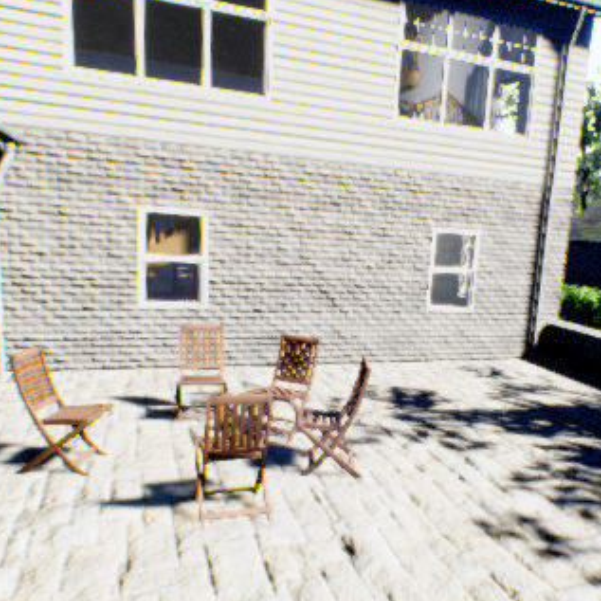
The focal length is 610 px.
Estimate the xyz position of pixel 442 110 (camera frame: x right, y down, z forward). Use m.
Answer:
(2.61, -3.39, 10.93)

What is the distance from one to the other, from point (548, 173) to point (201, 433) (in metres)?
8.47

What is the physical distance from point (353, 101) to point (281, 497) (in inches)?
283

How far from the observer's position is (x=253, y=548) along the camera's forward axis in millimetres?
4712

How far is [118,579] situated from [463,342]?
28.3 feet

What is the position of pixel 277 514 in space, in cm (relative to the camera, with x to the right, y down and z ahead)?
(-18, 188, 527)

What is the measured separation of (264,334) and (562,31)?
7.99 metres

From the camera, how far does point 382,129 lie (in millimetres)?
10667

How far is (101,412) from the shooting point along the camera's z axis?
20.6ft

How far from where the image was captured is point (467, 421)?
7873mm

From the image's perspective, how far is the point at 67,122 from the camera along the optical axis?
9.56 metres

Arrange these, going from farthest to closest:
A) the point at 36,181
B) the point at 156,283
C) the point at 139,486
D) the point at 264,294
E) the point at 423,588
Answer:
the point at 156,283 → the point at 264,294 → the point at 36,181 → the point at 139,486 → the point at 423,588

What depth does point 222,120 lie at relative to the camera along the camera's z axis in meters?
10.0

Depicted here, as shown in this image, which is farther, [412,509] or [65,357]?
[65,357]

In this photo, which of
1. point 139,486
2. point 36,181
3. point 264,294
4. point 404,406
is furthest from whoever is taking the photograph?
point 264,294

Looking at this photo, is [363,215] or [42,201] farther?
[363,215]

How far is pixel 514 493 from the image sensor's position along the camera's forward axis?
5655 mm

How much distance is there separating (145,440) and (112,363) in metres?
3.38

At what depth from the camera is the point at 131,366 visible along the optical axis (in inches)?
402

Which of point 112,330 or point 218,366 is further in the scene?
point 112,330

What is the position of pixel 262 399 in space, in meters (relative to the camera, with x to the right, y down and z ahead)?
(-0.28, 0.81, 4.99)

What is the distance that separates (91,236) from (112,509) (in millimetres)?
5393

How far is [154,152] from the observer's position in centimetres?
987
